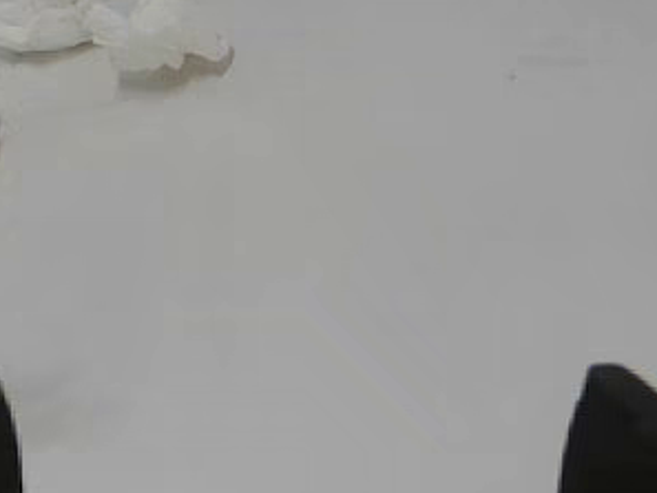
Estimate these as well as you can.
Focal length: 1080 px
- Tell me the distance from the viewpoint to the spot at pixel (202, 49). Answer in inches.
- 18.8 inches
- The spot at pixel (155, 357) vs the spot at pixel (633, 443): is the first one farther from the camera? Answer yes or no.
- yes
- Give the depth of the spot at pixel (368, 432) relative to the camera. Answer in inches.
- 15.0 inches
